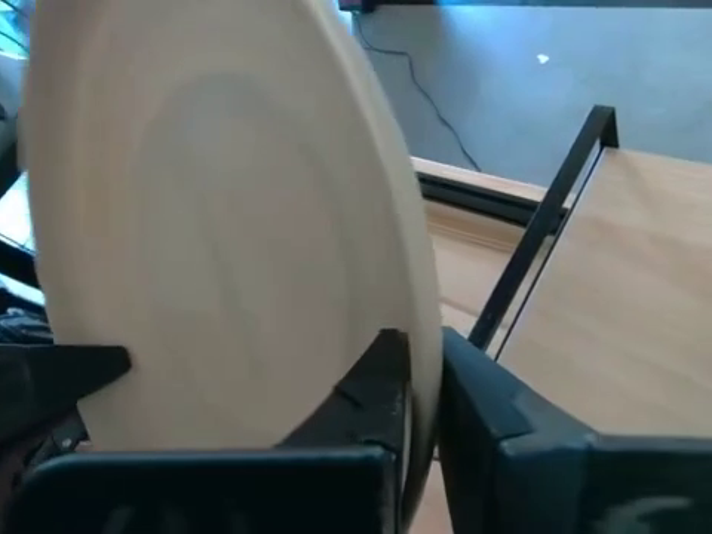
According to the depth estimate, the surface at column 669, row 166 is 25.4cm from the camera.
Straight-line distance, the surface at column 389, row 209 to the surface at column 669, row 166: 24.6cm.
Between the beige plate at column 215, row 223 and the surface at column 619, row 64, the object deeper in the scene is the surface at column 619, row 64.
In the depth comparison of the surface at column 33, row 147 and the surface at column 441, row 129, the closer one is the surface at column 33, row 147.
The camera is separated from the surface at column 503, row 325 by 25.7cm.
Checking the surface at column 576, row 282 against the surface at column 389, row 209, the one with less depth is the surface at column 389, row 209.
